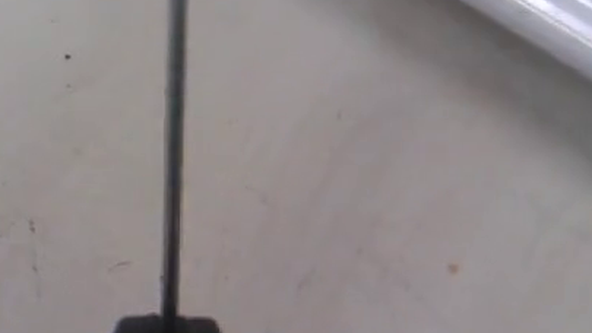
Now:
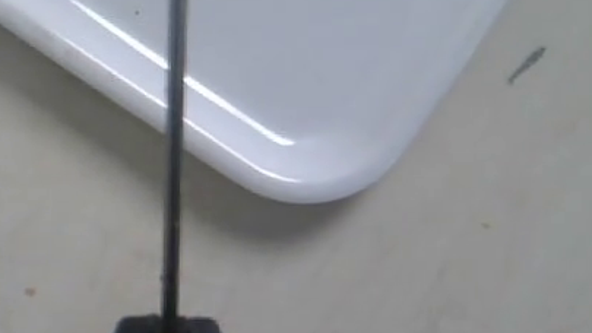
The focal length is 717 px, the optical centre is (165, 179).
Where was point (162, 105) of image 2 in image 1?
out of view
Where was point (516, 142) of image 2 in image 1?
out of view
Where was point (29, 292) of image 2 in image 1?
[452, 269]
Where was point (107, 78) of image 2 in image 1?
[559, 42]
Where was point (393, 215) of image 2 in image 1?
out of view
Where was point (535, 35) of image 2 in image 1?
out of view
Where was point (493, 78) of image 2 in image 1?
out of view
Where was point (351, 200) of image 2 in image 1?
out of view
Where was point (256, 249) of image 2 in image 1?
out of view
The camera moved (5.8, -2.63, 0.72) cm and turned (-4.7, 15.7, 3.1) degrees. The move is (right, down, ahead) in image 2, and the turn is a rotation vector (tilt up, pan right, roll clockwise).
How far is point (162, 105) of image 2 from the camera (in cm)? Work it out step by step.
In image 1: out of view, so can't triangulate
Depth by eye ~ 18.8 cm
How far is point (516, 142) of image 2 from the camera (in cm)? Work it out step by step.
In image 1: out of view, so can't triangulate
Depth by eye ~ 20.1 cm
